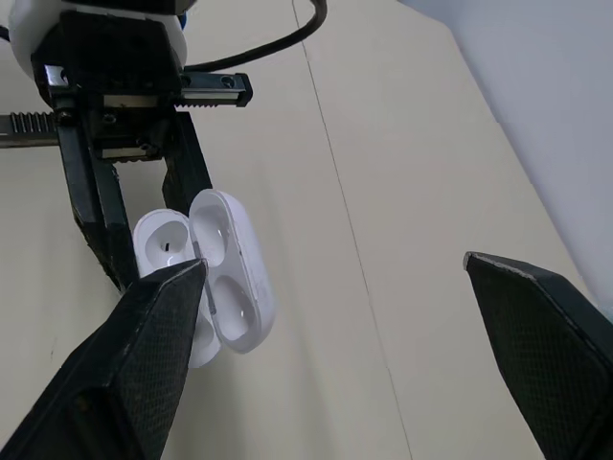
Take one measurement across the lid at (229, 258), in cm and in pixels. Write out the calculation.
Actual size: about 4.7 cm
Edges: (212, 190), (253, 348)
Size in the image = sqrt((253 - 212)^2 + (348 - 190)^2) = 163 px
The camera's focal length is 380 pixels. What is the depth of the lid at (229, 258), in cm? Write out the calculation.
Distance = focal length * actual size / size in the image = 380 * 4.7 / 163 = 11.0 cm
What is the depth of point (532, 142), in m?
0.553
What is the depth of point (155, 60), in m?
0.134
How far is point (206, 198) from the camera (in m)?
0.114
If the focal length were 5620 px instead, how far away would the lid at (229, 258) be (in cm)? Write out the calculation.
Distance = focal length * actual size / size in the image = 5620 * 4.7 / 163 = 162.0 cm
